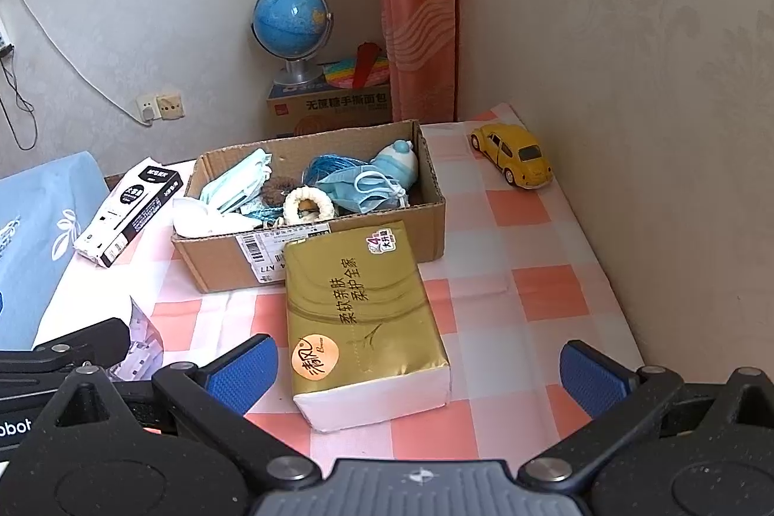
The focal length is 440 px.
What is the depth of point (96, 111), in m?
1.176
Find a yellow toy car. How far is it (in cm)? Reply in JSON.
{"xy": [511, 153], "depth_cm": 44.9}
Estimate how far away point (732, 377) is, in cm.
7.5
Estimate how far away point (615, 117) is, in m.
0.326
